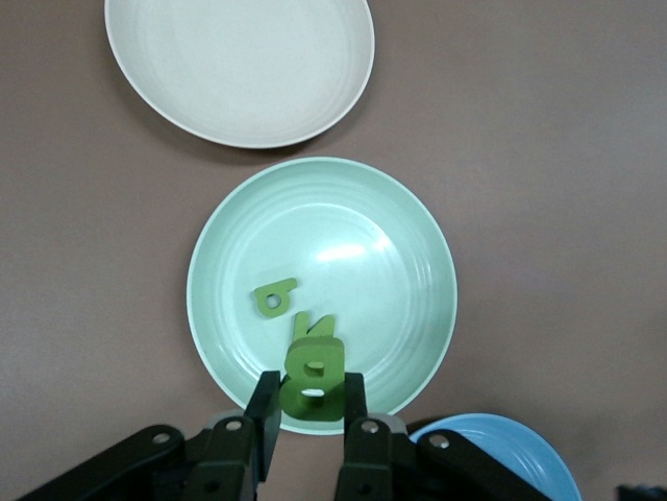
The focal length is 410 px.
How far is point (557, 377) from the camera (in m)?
0.354
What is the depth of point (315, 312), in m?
0.308
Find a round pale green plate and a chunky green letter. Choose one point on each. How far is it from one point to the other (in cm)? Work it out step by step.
Round pale green plate: pixel (406, 261), depth ≈ 32.5 cm
Chunky green letter: pixel (313, 378), depth ≈ 14.7 cm
Offset in the image plane ≈ 7.6 cm
Depth offset = 32.5 - 14.7 = 17.8 cm
Distance = sqrt(offset in the image plane^2 + depth offset^2) = sqrt(7.6^2 + 17.8^2) = 19.4 cm
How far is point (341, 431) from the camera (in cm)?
28.3
